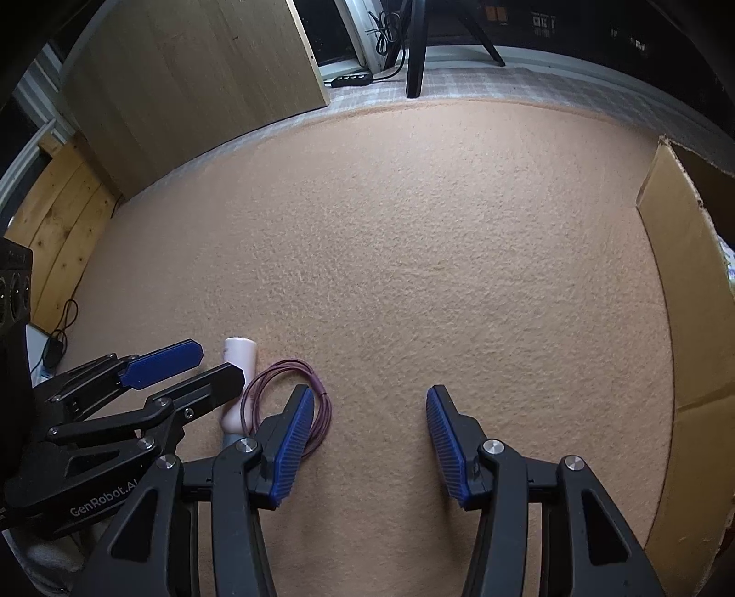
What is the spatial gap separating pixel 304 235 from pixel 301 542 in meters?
0.195

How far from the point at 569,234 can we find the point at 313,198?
18.6cm

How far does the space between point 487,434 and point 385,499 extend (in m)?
0.056

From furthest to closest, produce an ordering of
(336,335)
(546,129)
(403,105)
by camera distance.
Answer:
(403,105) → (546,129) → (336,335)

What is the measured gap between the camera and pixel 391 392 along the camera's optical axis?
0.134 metres

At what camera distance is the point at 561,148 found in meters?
0.163

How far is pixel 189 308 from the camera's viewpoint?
0.203m

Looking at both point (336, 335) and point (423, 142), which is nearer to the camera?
point (336, 335)

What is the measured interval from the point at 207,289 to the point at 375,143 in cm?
19.0

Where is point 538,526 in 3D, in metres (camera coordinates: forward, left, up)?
(0.087, -0.079, -0.096)

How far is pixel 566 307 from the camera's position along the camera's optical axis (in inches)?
4.82

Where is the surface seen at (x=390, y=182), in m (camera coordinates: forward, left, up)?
(0.190, -0.016, 0.100)

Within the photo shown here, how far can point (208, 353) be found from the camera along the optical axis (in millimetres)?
177

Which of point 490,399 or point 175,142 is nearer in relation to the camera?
point 490,399

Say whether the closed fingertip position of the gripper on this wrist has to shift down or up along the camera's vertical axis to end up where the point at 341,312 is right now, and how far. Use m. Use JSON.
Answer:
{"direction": "up", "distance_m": 0.040}

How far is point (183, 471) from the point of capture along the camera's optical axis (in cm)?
6.4

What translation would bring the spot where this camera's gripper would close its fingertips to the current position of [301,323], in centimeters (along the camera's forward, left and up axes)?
(3.4, 4.1, 3.3)

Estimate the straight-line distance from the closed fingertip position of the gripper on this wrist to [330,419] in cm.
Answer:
2.6

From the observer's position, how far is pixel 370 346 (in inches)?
5.76

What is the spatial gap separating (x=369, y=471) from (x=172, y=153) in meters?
0.566

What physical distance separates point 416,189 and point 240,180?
0.661ft

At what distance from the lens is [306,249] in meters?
0.186

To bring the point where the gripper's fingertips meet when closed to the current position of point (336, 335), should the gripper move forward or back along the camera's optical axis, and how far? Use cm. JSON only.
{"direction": "forward", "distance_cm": 2.5}

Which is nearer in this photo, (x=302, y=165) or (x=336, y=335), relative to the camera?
(x=336, y=335)

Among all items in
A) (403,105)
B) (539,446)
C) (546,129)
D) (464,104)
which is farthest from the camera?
(403,105)

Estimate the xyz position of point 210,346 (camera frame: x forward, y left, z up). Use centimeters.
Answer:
(17.9, 11.2, -2.0)

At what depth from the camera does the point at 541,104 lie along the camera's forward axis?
0.628ft
